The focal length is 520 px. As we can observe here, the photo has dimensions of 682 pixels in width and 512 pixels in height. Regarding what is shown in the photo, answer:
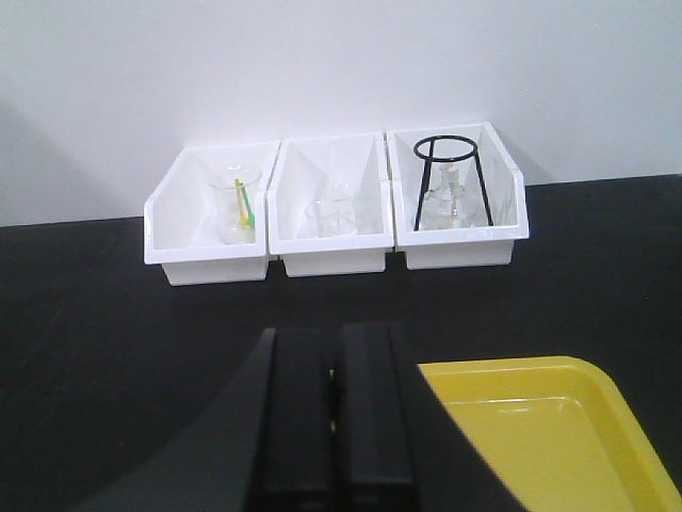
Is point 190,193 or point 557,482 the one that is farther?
point 190,193

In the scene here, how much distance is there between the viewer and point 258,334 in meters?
0.603

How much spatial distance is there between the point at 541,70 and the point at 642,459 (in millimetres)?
533

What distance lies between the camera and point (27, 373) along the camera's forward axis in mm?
590

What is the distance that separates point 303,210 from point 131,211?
305 mm

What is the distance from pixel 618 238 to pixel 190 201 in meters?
0.592

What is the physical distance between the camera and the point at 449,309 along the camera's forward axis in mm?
606

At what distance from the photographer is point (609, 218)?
73.5 centimetres

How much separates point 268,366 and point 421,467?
3.6 cm

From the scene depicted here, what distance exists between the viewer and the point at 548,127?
0.787 meters

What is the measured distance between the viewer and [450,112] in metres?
0.779

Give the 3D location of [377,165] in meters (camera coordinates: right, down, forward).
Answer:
(0.065, -0.097, 0.726)

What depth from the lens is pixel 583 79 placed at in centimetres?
74.8

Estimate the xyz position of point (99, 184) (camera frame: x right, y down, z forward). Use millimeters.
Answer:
(-376, -84, 855)

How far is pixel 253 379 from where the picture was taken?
94 mm

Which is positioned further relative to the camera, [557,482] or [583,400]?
[583,400]

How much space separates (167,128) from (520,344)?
58.3cm

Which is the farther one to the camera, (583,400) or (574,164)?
(574,164)

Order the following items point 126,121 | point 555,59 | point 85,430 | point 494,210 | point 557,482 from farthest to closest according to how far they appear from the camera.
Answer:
1. point 126,121
2. point 555,59
3. point 494,210
4. point 85,430
5. point 557,482

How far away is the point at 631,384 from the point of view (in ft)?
1.615

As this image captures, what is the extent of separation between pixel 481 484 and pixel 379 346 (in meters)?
0.036

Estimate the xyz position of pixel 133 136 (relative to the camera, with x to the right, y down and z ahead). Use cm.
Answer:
(-30.3, -15.4, 80.9)

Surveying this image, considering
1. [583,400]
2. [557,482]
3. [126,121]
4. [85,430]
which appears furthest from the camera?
[126,121]
